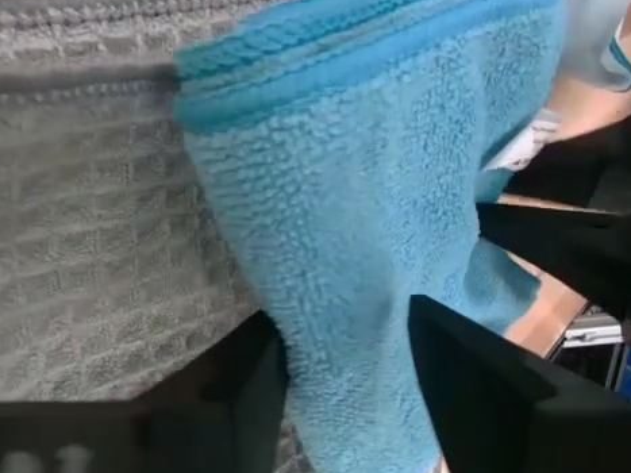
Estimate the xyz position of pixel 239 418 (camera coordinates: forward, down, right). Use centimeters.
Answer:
(6.0, 2.5, -1.0)

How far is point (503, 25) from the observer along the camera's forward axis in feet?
0.375

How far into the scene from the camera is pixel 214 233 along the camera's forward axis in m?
0.103

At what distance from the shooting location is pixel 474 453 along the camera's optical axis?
7.3 cm

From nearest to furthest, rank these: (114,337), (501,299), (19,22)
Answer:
(19,22), (114,337), (501,299)

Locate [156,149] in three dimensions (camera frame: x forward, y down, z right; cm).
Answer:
(8.9, -1.8, -3.3)

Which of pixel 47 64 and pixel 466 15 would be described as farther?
pixel 466 15

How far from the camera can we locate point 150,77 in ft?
0.276

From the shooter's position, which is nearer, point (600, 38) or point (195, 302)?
point (195, 302)

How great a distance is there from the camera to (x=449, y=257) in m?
0.142

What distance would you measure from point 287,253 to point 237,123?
2.8 cm

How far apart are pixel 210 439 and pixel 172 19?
0.075 m

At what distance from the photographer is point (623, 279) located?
15.3 centimetres

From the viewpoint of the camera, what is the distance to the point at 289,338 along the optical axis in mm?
97

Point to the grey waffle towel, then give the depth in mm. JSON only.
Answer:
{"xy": [19, 222], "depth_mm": 75}

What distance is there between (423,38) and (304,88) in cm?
3.4

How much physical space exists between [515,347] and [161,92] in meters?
0.082

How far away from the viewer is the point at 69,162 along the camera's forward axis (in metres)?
0.079
